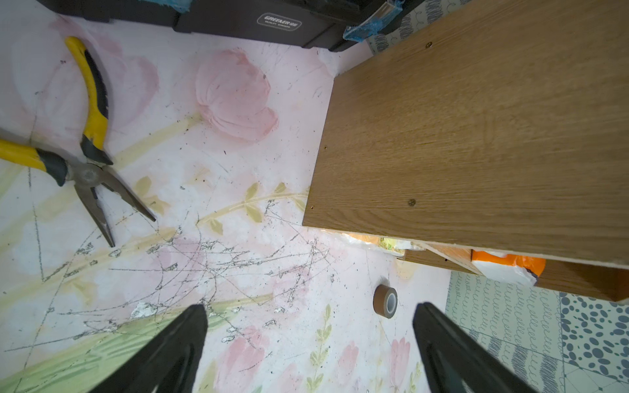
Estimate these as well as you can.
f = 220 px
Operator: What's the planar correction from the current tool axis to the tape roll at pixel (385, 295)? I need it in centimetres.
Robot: 15.4 cm to the right and 29.4 cm down
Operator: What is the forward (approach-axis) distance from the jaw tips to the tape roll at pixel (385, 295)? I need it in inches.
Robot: 9.8 in
